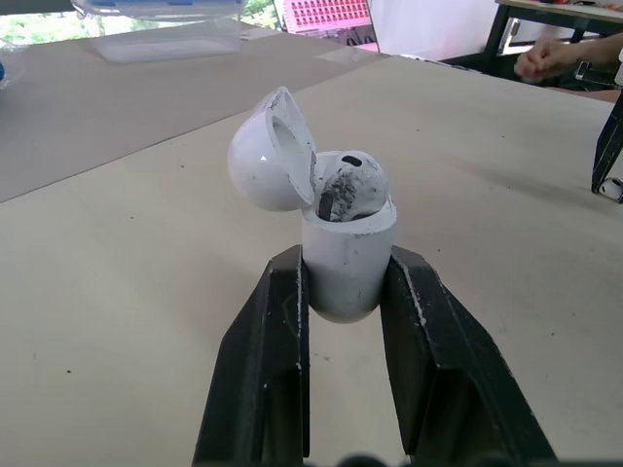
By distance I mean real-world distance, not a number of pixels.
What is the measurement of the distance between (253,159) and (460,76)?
0.566 meters

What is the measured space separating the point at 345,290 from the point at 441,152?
28.0 cm

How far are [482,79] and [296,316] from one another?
579 millimetres

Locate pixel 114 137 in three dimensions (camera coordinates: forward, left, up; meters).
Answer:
(0.308, 0.161, 0.080)

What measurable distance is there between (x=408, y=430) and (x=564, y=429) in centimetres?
11.1

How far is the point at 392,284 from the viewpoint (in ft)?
0.266

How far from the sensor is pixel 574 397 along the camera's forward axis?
0.152 meters

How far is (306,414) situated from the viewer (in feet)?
0.213

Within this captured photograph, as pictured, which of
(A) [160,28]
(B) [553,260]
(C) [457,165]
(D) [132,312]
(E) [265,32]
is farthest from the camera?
(E) [265,32]

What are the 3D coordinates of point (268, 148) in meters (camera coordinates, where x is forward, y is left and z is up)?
(0.067, 0.008, 0.015)

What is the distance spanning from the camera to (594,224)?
10.01 inches

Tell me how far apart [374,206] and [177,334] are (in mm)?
119

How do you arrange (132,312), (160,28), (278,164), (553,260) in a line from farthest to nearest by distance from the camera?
(160,28) → (553,260) → (132,312) → (278,164)

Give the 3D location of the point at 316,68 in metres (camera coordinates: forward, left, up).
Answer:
(0.518, -0.005, 0.227)

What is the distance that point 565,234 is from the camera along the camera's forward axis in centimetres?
24.2

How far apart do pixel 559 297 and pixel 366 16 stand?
3.668 feet

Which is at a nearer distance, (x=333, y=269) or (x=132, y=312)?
(x=333, y=269)

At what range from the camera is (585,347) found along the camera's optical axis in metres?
0.172

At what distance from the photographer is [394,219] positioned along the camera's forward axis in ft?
0.252

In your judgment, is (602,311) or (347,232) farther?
(602,311)

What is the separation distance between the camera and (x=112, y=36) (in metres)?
0.458

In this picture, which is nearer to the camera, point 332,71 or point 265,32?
point 332,71

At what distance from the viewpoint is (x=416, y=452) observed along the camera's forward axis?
0.070m
